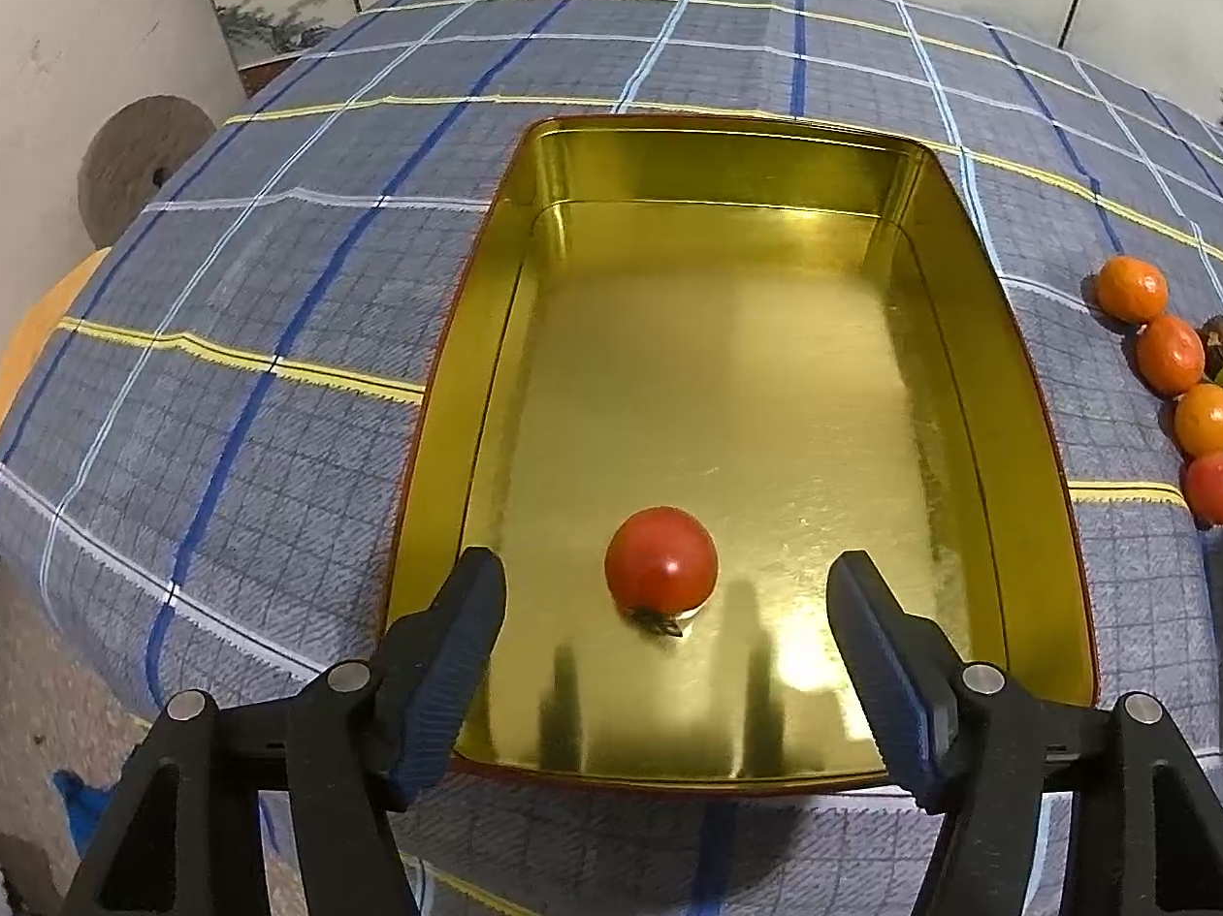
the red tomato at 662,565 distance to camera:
6 inches
